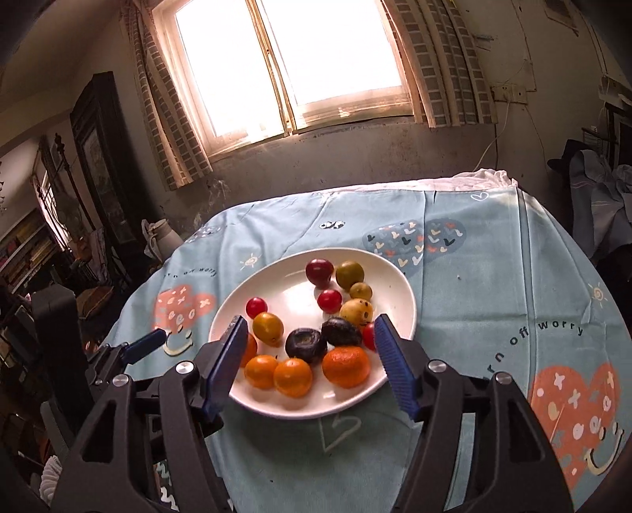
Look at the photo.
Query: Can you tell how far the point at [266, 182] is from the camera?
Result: 116.4cm
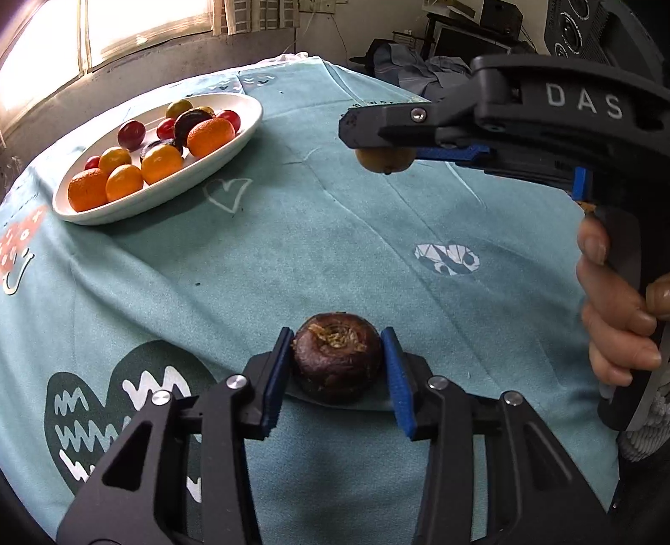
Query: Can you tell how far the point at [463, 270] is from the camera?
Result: 15.5cm
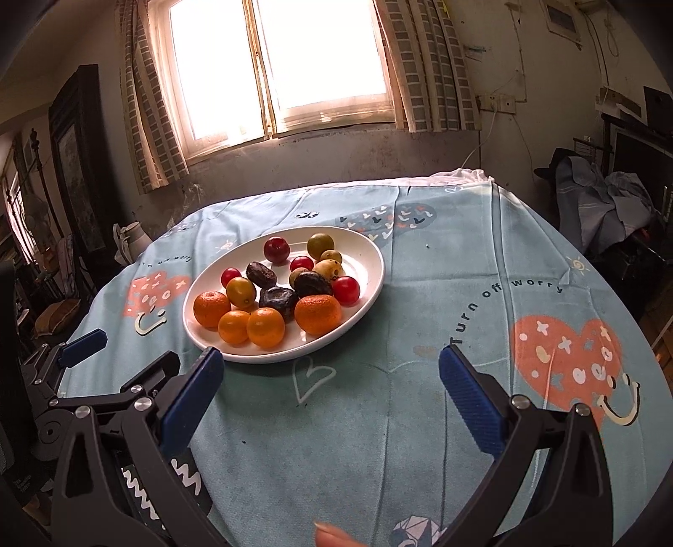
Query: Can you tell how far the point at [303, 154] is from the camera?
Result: 104.8cm
